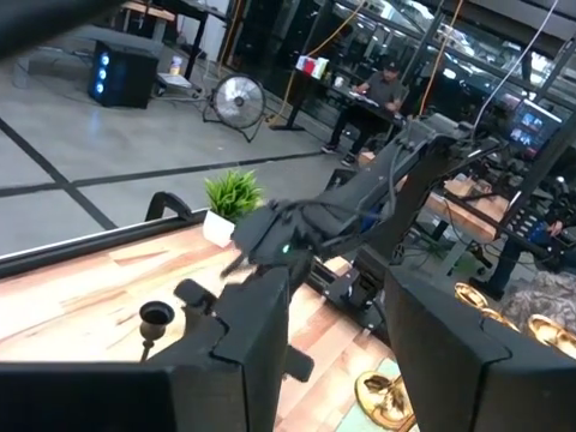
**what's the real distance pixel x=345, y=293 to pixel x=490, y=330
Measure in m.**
0.79 metres

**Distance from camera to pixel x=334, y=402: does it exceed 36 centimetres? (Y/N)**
Y

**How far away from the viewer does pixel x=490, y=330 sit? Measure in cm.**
7 centimetres

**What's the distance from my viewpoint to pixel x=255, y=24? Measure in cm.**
518 centimetres

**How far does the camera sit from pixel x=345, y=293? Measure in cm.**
84 centimetres

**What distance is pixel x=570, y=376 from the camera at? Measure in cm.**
4 centimetres

